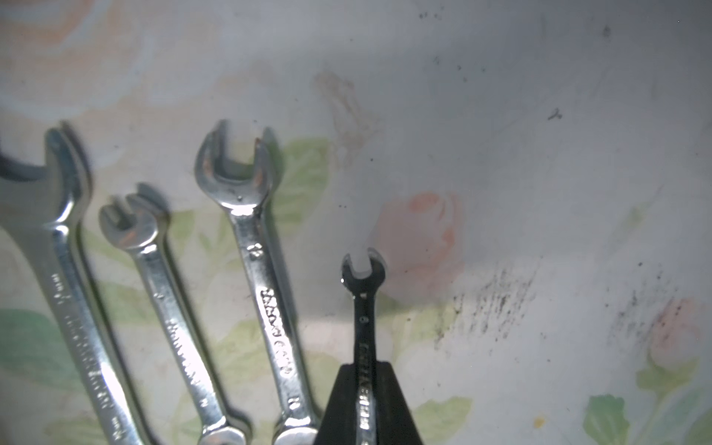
camera depth of the spot at [92, 424]: 115 mm
the tabletop at [539, 174] z-depth: 108 mm
dist the tabletop at [539, 174] to the spot at [407, 371]: 106 mm
the spot at [624, 252] distance from viewpoint: 123 mm
the spot at [224, 96] range from camera: 89 mm
the spot at [85, 292] observed depth: 98 mm
